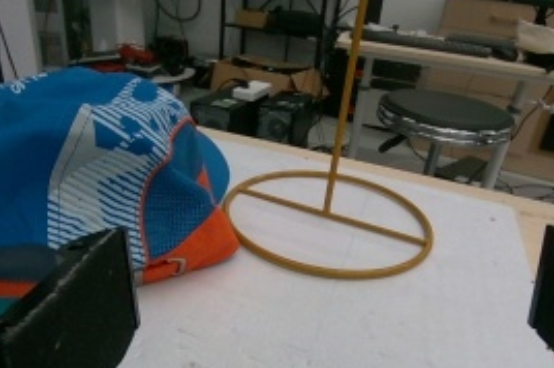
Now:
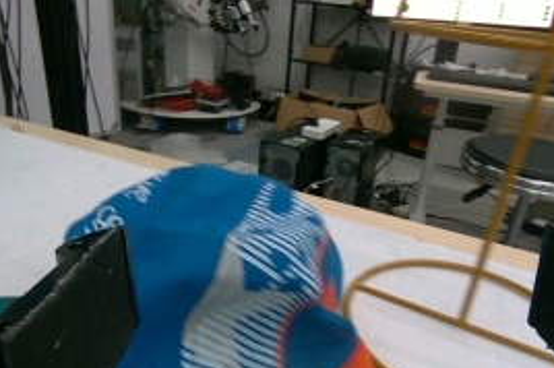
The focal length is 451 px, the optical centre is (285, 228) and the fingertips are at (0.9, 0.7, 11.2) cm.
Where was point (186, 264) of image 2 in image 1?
[41, 122]
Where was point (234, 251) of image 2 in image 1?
[88, 114]
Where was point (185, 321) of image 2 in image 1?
[49, 178]
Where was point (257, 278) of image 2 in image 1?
[107, 136]
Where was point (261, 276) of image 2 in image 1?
[111, 134]
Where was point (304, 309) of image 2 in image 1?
[158, 171]
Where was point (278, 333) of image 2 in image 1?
[137, 195]
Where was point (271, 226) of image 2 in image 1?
[132, 106]
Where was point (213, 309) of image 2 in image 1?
[75, 168]
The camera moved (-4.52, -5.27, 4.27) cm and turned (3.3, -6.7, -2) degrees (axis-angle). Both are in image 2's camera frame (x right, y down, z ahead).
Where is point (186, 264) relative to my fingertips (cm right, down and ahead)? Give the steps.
Match in image 1: (41, 122)
Lens distortion: small
Corrected for the turn = (41, 122) rotated by (-3.3, 6.7, 2) degrees = (111, 147)
Parallax in y = 147 - 264 = -117 px
Pixels from centre = 147 - 228 = -81 px
Depth = (focal length · move down - pixels from centre · move ahead) / parallax = (451 · (-5.27) - (-81) · 4.27) / (-117) = (-2376.77 - (-345.87)) / (-117) = -2030.9 / (-117) = 17.4 cm
Right of the camera = (x - centre x) · depth / focal length = (186 - 285) · 17.4 / 451 = -3.8 cm
Down from the camera = (y - centre y) · depth / focal length = (264 - 228) · 17.4 / 451 = 1.4 cm
From the fingertips = (right, down, depth) - fingertips = (-3.8, 1.4, 17.4) - (0.9, 0.7, 11.2) = (-4.7, 0.7, 6.2) cm
Is that point where the fingertips would close? no
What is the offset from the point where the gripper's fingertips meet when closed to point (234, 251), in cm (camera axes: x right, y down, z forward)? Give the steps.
Match in image 1: (88, 114)
Lens distortion: small
Corrected for the turn = (88, 114) rotated by (-3.3, 6.7, 2) degrees = (153, 140)
Parallax in y = 140 - 251 = -111 px
Pixels from centre = 140 - 228 = -88 px
Depth = (focal length · move down - pixels from centre · move ahead) / parallax = (451 · (-5.27) - (-88) · 4.27) / (-111) = (-2376.77 - (-375.76)) / (-111) = -2001.01 / (-111) = 18.0 cm
Right of the camera = (x - centre x) · depth / focal length = (234 - 285) · 18.0 / 451 = -2.0 cm
Down from the camera = (y - centre y) · depth / focal length = (251 - 228) · 18.0 / 451 = 0.9 cm
From the fingertips = (right, down, depth) - fingertips = (-2.0, 0.9, 18.0) - (0.9, 0.7, 11.2) = (-2.9, 0.2, 6.8) cm
Is that point where the fingertips would close? no
